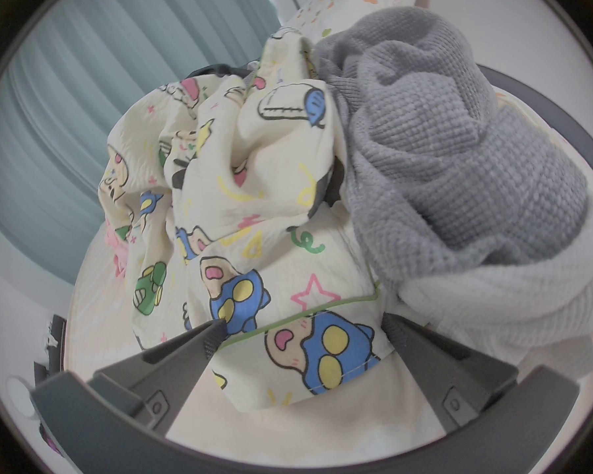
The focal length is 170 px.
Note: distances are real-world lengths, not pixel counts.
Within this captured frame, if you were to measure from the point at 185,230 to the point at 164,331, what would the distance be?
3.06 inches

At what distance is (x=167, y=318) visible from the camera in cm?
10.0

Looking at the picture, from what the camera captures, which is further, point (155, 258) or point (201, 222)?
point (155, 258)

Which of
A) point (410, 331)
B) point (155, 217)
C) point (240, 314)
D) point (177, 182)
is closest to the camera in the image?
point (410, 331)

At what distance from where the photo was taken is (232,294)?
9.0 centimetres

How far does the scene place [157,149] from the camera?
0.124m

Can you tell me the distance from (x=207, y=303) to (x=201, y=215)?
5.2cm

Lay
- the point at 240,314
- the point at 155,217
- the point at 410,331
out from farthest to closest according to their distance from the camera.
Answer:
the point at 155,217, the point at 240,314, the point at 410,331

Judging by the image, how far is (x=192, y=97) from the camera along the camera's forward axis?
0.117 m

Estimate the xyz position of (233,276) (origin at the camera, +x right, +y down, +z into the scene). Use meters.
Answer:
(-0.035, 0.022, 0.091)

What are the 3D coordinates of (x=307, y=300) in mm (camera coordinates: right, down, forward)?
(5, 32, 83)

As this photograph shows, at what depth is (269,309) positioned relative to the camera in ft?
0.273

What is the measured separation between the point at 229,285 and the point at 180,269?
5.8 centimetres

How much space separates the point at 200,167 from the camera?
3.40 inches

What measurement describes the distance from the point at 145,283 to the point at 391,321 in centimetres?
18.1

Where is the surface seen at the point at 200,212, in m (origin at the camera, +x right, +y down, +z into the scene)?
(-0.055, -0.014, 0.089)

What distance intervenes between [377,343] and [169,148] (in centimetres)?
22.1

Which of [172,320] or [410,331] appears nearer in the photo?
[410,331]

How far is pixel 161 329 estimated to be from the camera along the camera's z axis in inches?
3.82

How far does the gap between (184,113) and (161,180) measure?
0.217 ft

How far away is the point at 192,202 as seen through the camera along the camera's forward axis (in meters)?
0.091

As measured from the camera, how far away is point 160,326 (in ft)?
0.322

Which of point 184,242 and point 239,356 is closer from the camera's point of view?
point 239,356
